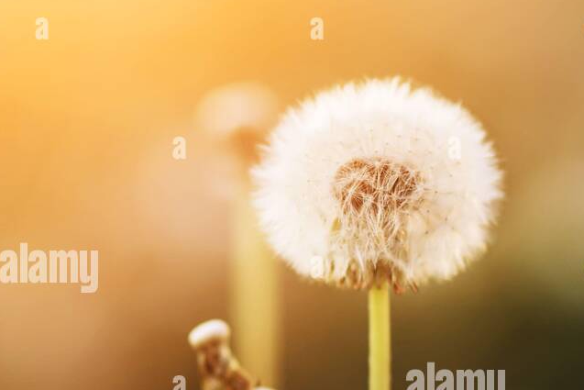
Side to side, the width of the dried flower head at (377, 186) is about 4 cm.
